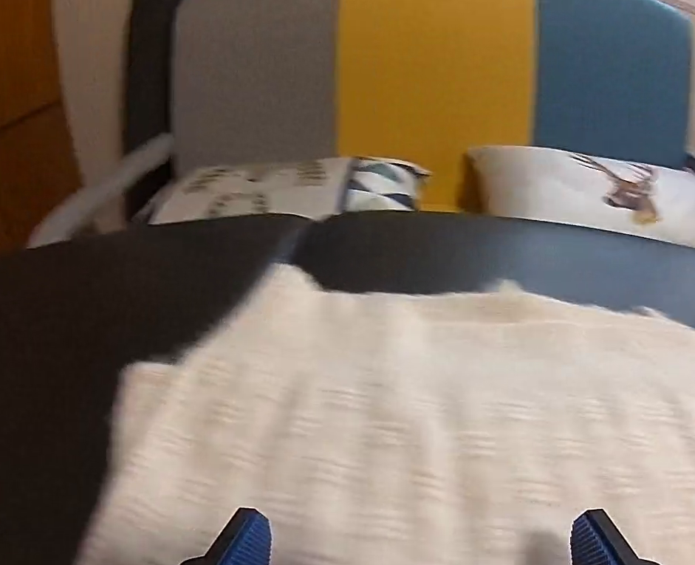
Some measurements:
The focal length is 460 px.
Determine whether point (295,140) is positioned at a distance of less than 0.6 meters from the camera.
No.

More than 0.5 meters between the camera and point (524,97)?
Yes.

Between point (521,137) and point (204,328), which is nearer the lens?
Point (204,328).

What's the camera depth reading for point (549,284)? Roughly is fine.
Roughly 0.33 meters.

